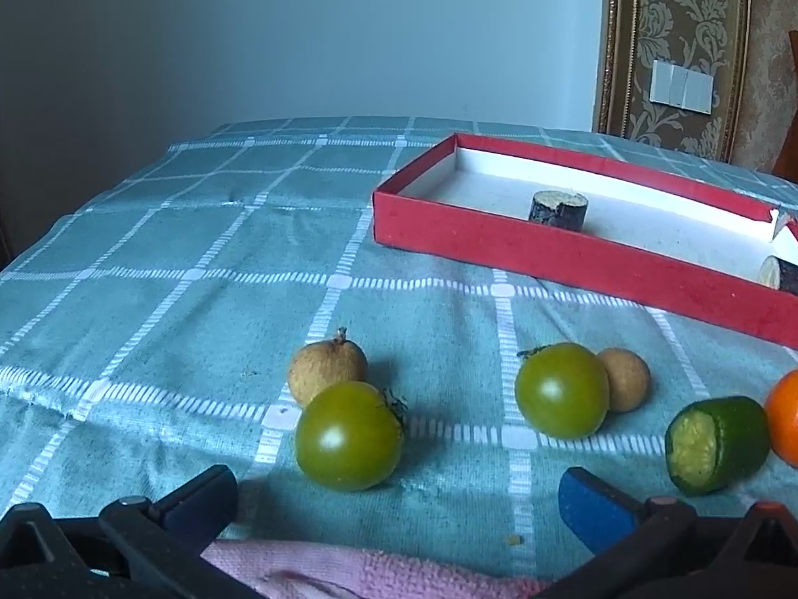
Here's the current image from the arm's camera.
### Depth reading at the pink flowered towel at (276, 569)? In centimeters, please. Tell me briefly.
Roughly 12.2 cm.

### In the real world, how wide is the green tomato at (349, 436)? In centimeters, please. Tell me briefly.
Around 3.3 cm, I'd say.

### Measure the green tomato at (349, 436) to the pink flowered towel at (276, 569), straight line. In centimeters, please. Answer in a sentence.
I'd say 4.4 cm.

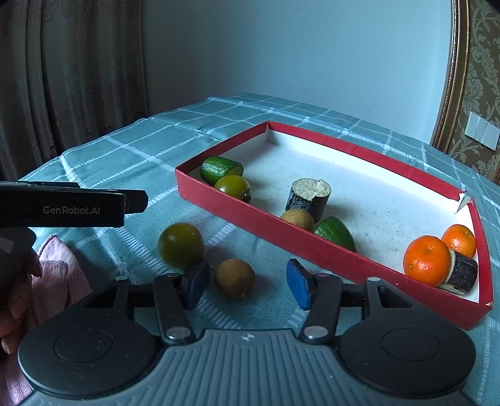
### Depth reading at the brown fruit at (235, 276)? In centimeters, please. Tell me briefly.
Roughly 14.3 cm.

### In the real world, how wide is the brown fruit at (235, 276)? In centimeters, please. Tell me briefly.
Around 2.6 cm, I'd say.

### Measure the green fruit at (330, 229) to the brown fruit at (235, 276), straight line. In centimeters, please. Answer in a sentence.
I'd say 7.8 cm.

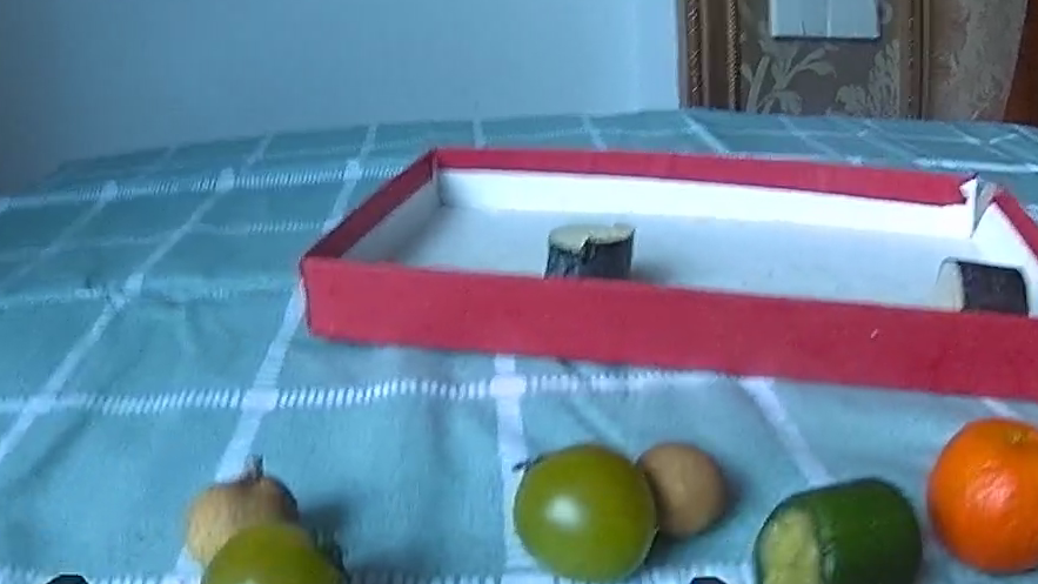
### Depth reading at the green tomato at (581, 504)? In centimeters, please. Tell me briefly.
Roughly 20.3 cm.

